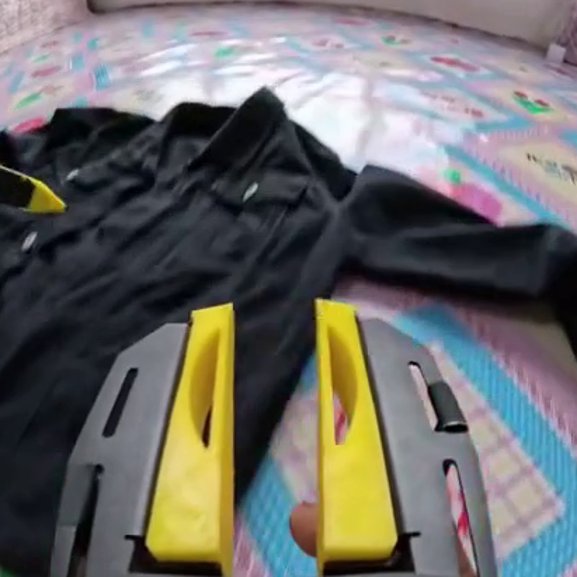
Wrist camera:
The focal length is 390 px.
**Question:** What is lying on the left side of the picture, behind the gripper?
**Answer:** It is a black button-up shirt with long sleeves.

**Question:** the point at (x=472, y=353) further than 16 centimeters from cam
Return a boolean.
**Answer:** true

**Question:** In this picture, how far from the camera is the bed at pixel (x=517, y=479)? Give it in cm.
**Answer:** 24.0

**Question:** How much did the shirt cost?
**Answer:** Can't tell from the photo.

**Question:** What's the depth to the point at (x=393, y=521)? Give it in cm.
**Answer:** 6.0

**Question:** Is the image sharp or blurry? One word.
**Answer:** Blurry

